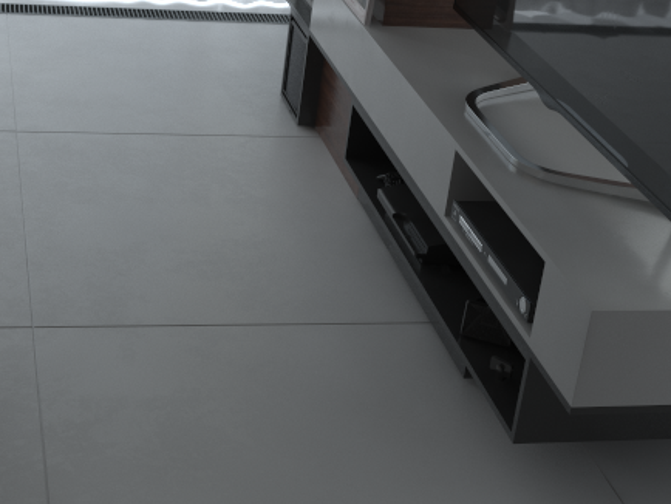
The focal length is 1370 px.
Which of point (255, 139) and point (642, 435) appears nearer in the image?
point (642, 435)

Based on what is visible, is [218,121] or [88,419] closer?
[88,419]

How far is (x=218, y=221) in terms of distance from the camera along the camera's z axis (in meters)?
3.53

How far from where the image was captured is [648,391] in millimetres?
2424

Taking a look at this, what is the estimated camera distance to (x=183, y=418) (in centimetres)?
276

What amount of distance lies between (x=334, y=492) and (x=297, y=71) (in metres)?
1.84

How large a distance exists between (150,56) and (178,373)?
6.25 feet

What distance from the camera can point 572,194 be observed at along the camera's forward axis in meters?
2.72

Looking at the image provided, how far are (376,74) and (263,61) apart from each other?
1310mm

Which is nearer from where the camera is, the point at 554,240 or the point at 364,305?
the point at 554,240

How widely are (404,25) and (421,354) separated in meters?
0.93

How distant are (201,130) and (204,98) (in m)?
0.27

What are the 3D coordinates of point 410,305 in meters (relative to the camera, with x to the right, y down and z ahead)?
(0.17, 0.12, 3.28)

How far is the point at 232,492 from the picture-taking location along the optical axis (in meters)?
2.58

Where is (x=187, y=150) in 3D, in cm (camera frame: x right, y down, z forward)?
(-42, -29, 390)

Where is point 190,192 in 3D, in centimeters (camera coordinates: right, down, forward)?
(-39, -16, 366)

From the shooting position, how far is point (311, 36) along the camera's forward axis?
157 inches

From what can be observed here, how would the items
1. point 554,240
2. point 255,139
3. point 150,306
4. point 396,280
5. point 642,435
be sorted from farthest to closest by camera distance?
point 255,139 > point 396,280 > point 150,306 > point 642,435 > point 554,240

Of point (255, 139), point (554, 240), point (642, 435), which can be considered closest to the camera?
point (554, 240)

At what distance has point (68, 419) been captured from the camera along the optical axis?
2.70 meters

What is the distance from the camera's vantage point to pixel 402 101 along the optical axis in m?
3.21

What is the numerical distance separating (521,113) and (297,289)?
26.5 inches

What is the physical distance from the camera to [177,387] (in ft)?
9.35
